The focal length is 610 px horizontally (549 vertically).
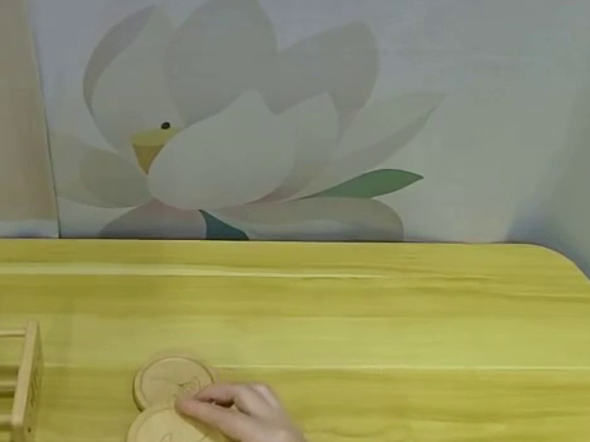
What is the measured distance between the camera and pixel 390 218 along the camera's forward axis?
0.775m

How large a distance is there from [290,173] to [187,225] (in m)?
0.141

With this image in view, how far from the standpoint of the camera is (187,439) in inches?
17.72

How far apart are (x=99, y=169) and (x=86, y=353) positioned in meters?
0.215

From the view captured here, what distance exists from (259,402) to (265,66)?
33.9cm

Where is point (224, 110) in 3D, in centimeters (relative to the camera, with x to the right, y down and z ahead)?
(-7.1, -12.6, 61.9)

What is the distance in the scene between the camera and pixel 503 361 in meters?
0.658

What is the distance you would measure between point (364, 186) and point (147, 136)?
0.262 m

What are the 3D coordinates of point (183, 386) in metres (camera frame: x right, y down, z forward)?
(-0.098, 0.162, 0.542)

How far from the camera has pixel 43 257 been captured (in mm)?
643

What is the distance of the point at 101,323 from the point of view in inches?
22.92

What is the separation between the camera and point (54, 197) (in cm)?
64.1

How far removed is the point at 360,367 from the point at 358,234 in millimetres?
212

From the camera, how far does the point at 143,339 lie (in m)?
0.578

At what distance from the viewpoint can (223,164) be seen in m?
0.666

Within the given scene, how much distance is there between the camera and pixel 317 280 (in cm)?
69.3

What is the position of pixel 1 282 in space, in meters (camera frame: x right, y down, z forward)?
(-0.303, 0.075, 0.596)
